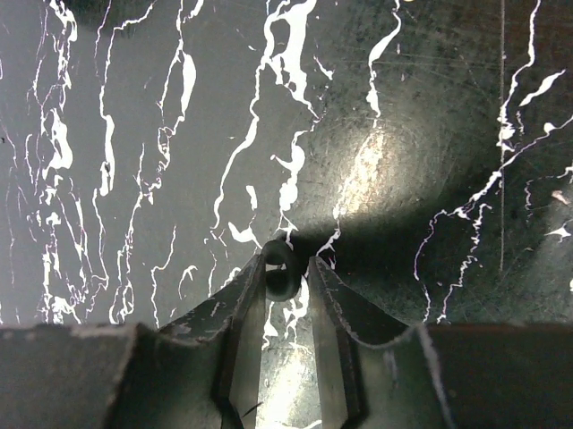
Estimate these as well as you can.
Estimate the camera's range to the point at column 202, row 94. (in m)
0.164 m
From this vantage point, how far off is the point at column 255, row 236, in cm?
16.7 cm
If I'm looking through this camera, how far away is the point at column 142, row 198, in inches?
8.1 in
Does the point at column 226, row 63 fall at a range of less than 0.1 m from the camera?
no
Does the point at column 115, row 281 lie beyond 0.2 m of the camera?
yes
